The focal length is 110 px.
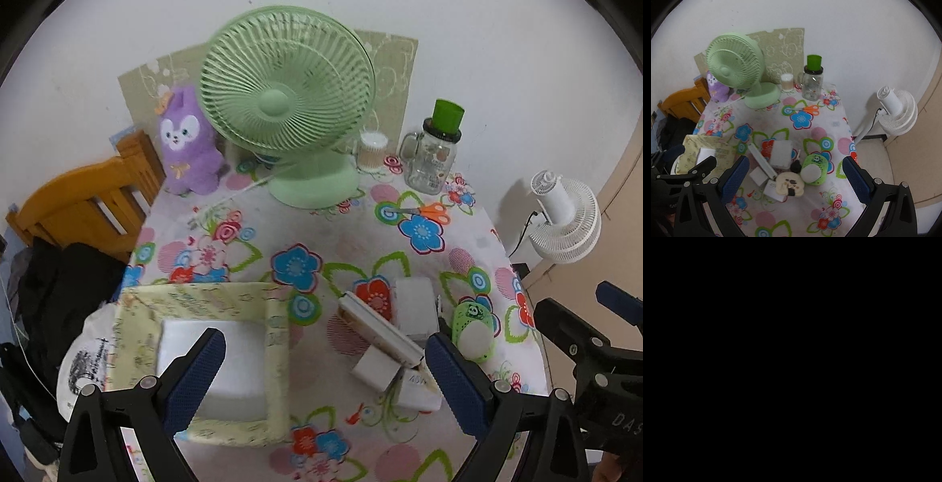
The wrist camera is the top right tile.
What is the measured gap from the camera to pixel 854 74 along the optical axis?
492mm

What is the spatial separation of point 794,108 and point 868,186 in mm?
403

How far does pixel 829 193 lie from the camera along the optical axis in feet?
0.85

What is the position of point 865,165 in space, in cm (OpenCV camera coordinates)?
(74.5, 43.4, 97.4)

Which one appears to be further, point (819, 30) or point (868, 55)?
point (868, 55)

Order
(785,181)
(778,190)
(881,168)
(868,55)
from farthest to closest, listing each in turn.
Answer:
(881,168) → (868,55) → (785,181) → (778,190)

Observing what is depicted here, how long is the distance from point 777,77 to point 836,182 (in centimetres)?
51.8

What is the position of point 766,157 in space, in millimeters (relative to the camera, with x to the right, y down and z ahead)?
(-90, 100, 330)

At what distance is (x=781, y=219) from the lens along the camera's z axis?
0.720ft

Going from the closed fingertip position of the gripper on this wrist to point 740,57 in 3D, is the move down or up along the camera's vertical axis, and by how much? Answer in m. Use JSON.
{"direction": "up", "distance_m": 0.209}

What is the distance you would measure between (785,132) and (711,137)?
24.5 cm

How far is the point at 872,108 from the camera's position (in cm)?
69.7

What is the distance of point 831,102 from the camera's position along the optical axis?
45.8cm

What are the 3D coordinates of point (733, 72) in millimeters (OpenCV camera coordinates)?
(-180, -150, 263)

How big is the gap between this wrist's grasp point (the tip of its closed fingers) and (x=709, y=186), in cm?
9.9

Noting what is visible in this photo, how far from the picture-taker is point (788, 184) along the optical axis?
0.26m

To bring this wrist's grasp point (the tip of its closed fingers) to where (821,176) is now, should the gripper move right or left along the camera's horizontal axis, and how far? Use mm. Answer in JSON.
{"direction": "right", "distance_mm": 71}

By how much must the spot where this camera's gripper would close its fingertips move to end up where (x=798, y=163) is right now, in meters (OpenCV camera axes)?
(0.008, 0.075, 0.185)

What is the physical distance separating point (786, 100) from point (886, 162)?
132.8 cm

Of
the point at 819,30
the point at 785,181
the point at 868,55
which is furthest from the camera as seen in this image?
the point at 868,55

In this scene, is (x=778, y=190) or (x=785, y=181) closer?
(x=778, y=190)

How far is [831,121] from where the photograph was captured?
40.1 centimetres

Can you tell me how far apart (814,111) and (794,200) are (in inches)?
12.67

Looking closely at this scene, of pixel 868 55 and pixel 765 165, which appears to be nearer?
pixel 765 165

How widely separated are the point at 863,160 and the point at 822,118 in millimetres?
963

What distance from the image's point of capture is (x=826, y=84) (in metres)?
0.53

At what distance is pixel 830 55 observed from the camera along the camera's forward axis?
424 millimetres
